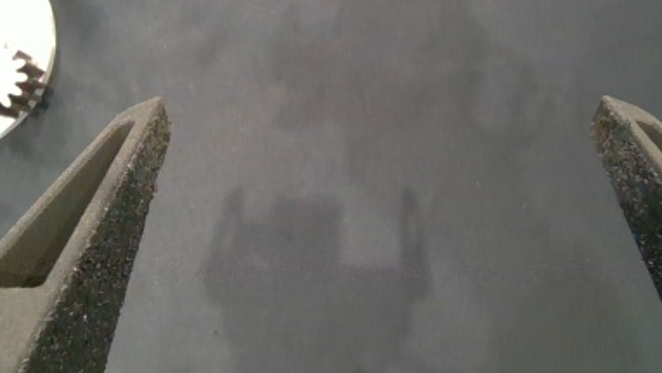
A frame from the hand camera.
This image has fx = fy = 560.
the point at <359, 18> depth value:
338 millimetres.
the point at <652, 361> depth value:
348 millimetres.
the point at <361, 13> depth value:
338 millimetres.
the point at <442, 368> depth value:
339 millimetres.
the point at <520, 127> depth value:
344 millimetres.
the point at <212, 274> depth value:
330 millimetres.
